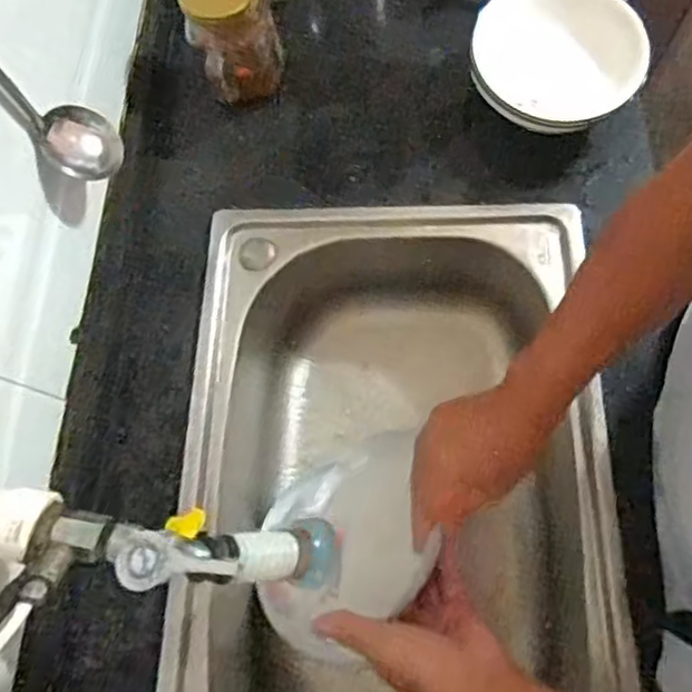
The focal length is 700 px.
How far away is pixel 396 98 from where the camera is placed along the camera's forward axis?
0.707 meters

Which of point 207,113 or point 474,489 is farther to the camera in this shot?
point 207,113

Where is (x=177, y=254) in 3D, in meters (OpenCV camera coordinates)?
(-0.156, -0.095, 0.689)

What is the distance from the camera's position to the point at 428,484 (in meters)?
0.558

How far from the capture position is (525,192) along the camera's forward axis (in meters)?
0.670

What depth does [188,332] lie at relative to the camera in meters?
0.684

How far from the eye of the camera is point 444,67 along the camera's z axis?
0.711 metres

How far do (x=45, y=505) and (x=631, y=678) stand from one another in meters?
0.415

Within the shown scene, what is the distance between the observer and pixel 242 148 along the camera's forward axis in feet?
2.268

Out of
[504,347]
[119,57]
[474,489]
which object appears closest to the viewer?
[474,489]

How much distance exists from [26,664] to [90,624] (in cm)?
4.5

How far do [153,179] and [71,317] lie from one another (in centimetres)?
15.1

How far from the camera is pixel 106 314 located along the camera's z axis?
66.6cm

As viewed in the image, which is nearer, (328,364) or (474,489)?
(474,489)

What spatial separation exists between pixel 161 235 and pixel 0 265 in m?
0.139

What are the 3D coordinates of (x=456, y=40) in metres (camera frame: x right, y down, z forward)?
(0.121, -0.339, 0.711)

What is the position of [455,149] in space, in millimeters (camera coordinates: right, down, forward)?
(114, -206, 690)

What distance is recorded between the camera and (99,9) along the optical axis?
0.658 metres

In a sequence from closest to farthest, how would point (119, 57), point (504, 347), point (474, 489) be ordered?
1. point (474, 489)
2. point (119, 57)
3. point (504, 347)

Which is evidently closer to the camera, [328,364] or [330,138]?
[330,138]

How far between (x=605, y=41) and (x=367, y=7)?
0.866 ft

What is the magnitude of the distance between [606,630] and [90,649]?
1.252 ft

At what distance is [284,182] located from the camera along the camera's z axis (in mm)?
691
